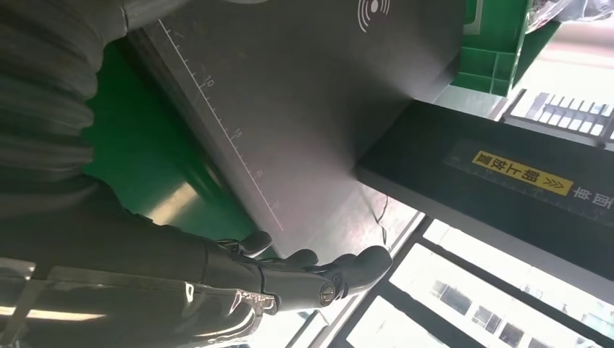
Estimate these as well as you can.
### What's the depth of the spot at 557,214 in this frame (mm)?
294 millimeters.

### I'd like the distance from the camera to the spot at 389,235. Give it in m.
I'd estimate 0.699 meters.

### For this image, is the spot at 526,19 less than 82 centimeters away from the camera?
yes

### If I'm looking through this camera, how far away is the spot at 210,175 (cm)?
27.2 centimeters or so.

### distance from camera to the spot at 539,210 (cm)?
It's about 30.1 centimeters away.

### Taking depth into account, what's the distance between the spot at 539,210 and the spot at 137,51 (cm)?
About 36.4 centimeters apart.

